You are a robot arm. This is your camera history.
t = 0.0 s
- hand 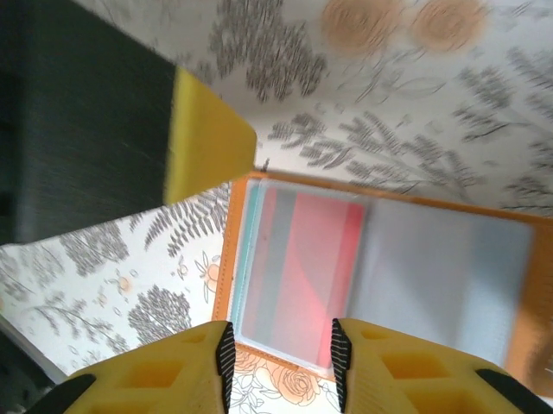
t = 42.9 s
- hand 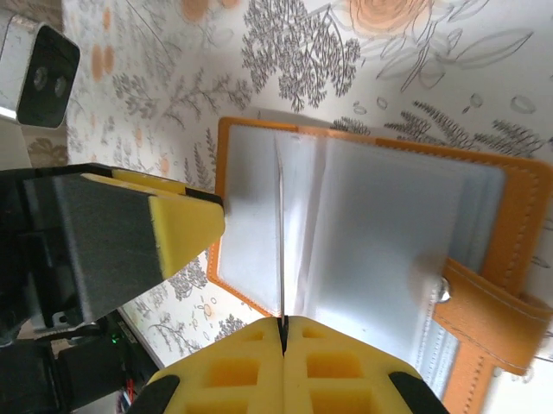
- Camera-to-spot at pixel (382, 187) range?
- 5.1 inches
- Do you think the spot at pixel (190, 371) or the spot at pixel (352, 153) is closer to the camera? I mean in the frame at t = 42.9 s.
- the spot at pixel (190, 371)
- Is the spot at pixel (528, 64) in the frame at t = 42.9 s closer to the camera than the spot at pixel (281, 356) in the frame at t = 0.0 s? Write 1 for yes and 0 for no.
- 1
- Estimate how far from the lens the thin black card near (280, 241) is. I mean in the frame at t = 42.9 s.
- 6.7 inches
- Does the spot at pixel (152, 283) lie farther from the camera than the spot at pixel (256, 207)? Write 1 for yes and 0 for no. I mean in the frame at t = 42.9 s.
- 0
